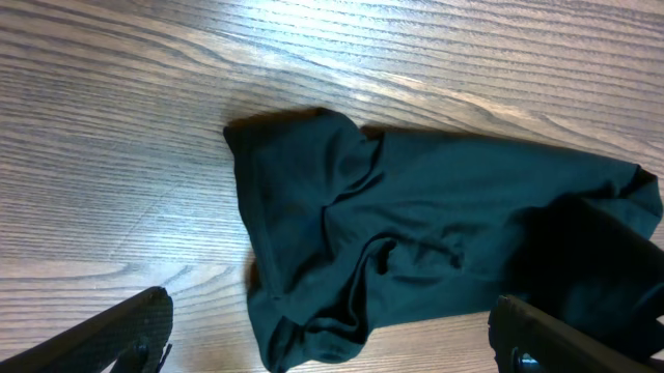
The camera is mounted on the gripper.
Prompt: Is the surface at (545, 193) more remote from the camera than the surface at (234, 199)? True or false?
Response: true

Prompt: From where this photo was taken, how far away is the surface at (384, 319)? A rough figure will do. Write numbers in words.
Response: thirty-three centimetres

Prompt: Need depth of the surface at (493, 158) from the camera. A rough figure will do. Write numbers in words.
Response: twenty-seven centimetres

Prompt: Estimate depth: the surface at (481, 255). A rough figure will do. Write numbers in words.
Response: thirty-three centimetres

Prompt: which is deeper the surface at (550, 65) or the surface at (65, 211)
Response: the surface at (550, 65)

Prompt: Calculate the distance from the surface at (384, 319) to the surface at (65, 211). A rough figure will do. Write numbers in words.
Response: twenty-eight centimetres

